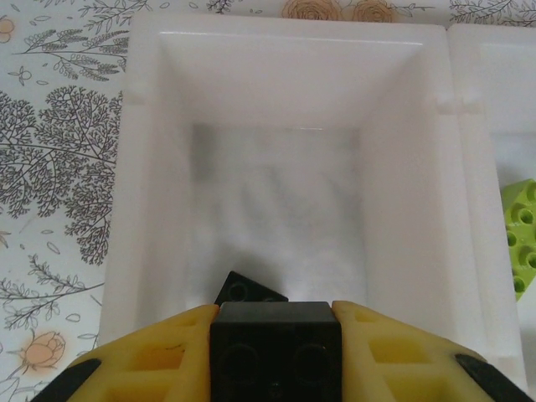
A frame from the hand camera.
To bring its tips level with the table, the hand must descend 86mm.
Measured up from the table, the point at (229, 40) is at 77mm.
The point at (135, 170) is 77mm above the table.
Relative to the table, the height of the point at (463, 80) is 79mm.
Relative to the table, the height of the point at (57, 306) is 0mm.
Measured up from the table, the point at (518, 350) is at 79mm.
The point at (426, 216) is 68mm above the table.
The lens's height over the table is 184mm.
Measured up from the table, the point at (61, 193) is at 0mm.
